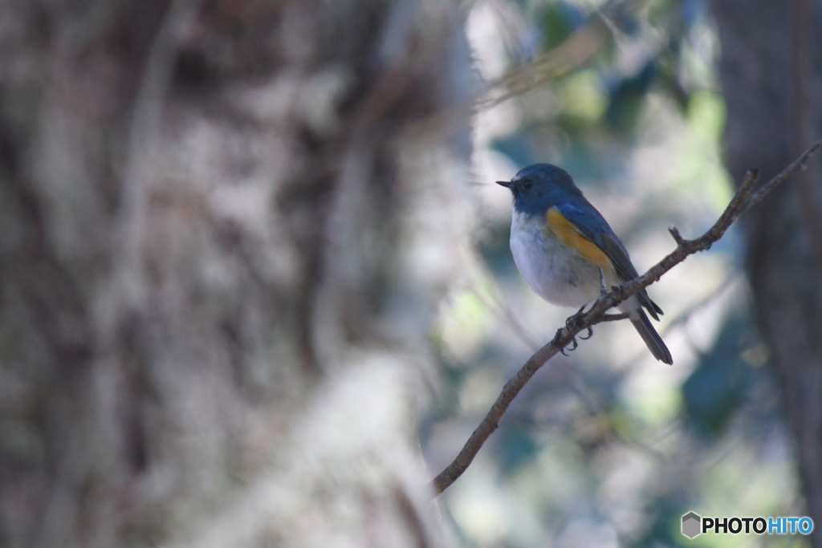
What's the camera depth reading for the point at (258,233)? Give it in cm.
31.4

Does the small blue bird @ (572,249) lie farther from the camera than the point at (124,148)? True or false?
True

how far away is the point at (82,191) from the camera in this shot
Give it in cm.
30.4

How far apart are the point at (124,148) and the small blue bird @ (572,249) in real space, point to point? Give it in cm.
32.6

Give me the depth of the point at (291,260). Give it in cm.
31.6

